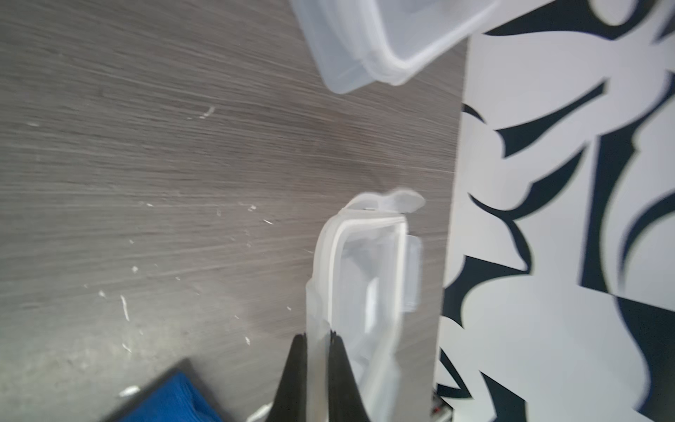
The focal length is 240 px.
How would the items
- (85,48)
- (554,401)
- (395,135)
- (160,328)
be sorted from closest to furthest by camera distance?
(85,48) → (160,328) → (395,135) → (554,401)

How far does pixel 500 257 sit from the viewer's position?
1.204 ft

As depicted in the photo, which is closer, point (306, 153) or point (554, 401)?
point (306, 153)

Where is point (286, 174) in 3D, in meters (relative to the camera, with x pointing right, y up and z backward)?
(-0.035, 0.030, -0.202)

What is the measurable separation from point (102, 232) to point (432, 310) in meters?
0.37

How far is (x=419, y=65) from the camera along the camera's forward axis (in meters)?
0.15

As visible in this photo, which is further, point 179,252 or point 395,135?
point 395,135

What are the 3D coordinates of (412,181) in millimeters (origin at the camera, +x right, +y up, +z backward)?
(105, 36, -289)

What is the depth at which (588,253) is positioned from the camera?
0.29m

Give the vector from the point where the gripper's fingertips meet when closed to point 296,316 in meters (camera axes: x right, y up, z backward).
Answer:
(-0.029, -0.038, -0.123)

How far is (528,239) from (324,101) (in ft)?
1.12

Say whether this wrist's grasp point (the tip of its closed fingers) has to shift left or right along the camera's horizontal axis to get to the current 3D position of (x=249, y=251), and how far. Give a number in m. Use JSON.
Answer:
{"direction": "left", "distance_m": 0.064}

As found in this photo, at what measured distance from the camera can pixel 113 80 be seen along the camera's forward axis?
141mm

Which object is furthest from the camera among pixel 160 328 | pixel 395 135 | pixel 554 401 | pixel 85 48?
pixel 554 401

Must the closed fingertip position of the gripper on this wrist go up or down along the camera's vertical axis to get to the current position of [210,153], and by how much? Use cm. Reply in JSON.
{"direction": "up", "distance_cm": 9.1}

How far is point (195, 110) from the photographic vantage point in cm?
16.4

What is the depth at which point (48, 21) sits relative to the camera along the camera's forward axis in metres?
0.13

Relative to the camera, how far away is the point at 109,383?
0.15 metres

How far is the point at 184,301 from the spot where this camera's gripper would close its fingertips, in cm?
13.0

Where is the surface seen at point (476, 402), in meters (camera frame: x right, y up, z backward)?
(0.251, -0.296, -0.396)

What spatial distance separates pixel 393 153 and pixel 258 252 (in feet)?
0.57

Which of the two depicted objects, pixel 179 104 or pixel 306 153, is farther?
pixel 306 153

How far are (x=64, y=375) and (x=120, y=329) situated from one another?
3.4 centimetres

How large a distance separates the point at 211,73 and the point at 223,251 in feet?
0.40

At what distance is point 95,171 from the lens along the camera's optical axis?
141 mm

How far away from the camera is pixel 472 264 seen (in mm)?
396

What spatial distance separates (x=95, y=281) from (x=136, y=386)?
0.07 m
